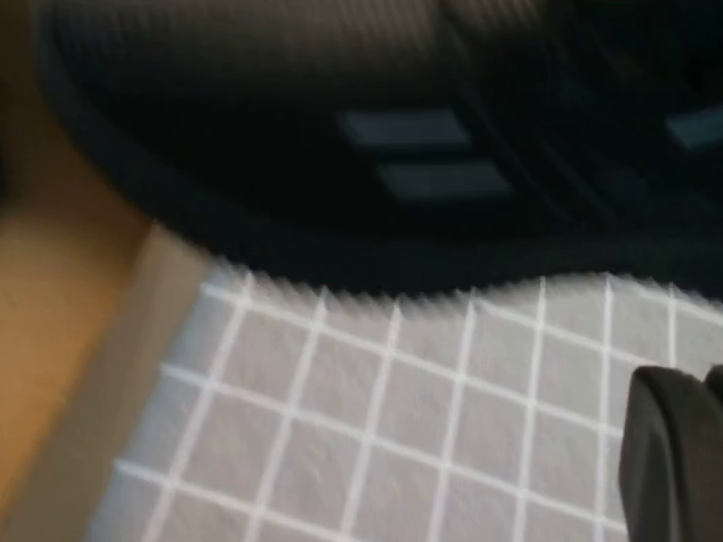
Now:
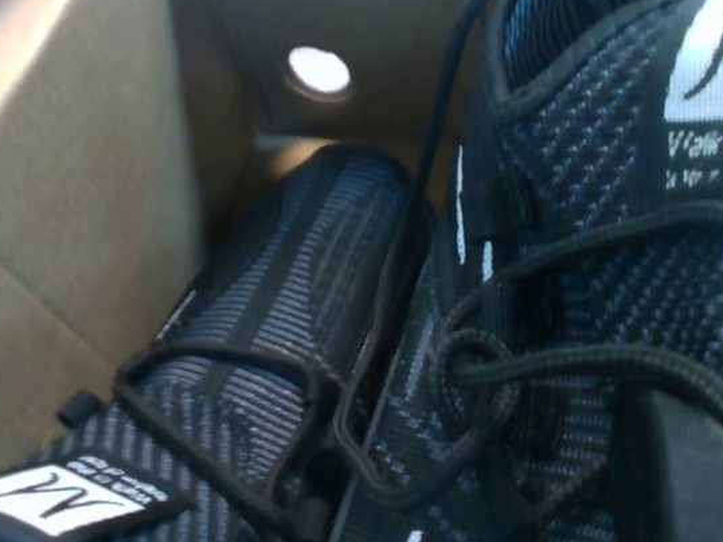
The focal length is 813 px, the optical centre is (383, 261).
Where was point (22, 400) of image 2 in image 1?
out of view
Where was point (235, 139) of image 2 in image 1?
out of view
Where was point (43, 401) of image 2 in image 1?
out of view
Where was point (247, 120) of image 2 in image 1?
out of view
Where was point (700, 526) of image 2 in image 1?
on the gripper
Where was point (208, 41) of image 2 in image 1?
out of view
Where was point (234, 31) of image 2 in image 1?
out of view
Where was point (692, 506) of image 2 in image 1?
on the gripper
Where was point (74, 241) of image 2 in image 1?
out of view
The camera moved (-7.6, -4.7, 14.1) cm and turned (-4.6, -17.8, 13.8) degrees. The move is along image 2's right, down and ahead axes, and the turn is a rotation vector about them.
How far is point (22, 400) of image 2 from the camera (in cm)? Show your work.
Match in image 1: out of view, so can't triangulate
Depth by eye ≈ 20.8 cm
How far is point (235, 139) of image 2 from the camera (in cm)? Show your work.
Match in image 1: out of view, so can't triangulate
Depth by eye ≈ 30.2 cm
